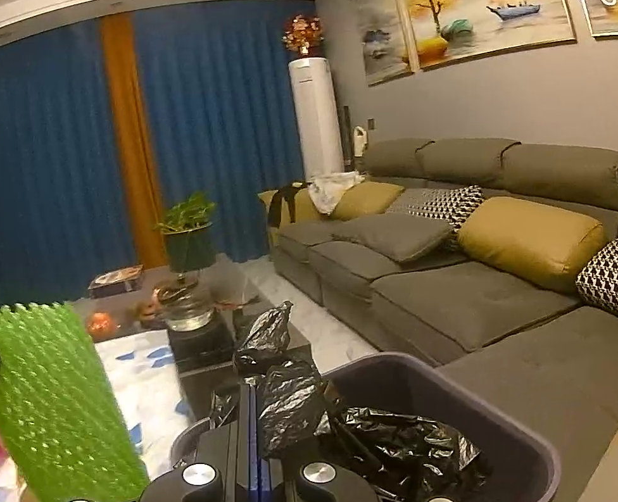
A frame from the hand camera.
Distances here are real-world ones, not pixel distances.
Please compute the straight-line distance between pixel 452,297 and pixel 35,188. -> approx. 3.10 m
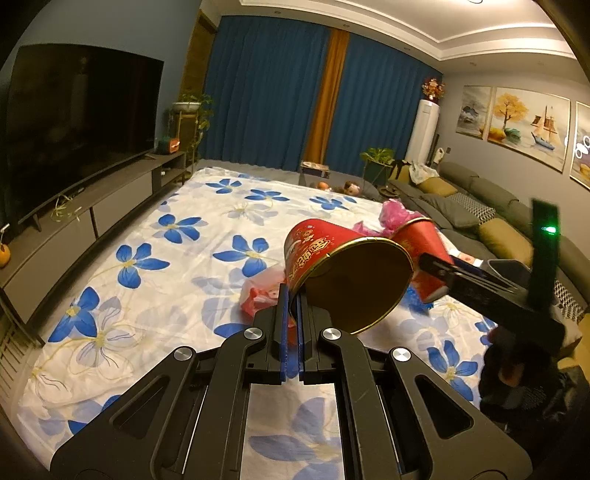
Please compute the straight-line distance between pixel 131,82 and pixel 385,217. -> approx. 1.75 m
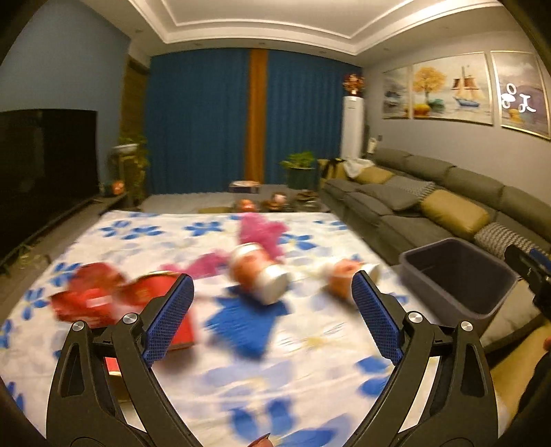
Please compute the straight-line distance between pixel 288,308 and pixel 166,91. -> approx. 3.53 m
